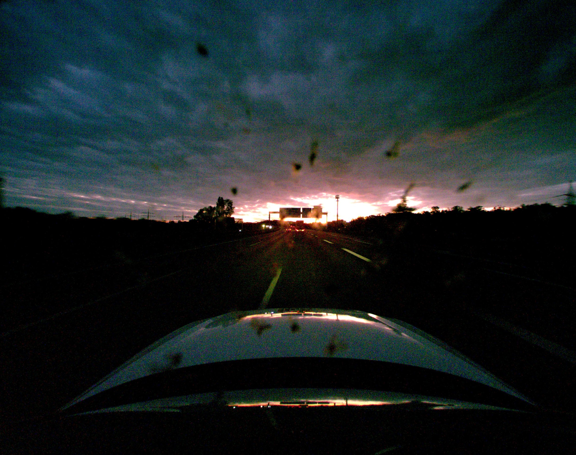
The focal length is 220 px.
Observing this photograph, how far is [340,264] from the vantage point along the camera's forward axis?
8968mm

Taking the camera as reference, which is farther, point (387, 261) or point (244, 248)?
point (244, 248)

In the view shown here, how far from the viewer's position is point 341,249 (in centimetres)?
1470

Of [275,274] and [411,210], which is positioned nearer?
[275,274]

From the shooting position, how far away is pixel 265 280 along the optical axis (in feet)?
20.8

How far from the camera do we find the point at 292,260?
9.92m

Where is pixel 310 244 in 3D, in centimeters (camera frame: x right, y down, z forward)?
(168, 164, 1979)

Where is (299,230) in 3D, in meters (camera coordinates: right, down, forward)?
(2.64, 1.33, 71.72)

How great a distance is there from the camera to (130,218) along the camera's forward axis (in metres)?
53.7

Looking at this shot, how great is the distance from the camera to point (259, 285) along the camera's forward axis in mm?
5785

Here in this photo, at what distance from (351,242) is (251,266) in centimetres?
1568

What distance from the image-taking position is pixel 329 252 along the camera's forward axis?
13399mm

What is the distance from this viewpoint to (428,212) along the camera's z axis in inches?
1352

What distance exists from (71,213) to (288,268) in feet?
183

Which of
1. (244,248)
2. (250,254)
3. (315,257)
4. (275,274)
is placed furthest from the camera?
(244,248)

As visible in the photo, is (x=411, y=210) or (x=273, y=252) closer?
(x=273, y=252)

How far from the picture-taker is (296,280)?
20.2 ft

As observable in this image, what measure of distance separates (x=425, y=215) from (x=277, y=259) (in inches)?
1211

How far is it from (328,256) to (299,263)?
9.02 ft

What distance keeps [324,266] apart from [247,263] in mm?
3485

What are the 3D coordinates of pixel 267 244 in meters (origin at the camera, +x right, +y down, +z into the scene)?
(-2.26, 1.69, 19.99)

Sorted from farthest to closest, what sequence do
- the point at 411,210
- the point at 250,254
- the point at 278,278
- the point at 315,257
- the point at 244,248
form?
the point at 411,210, the point at 244,248, the point at 250,254, the point at 315,257, the point at 278,278

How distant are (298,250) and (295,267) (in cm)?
611
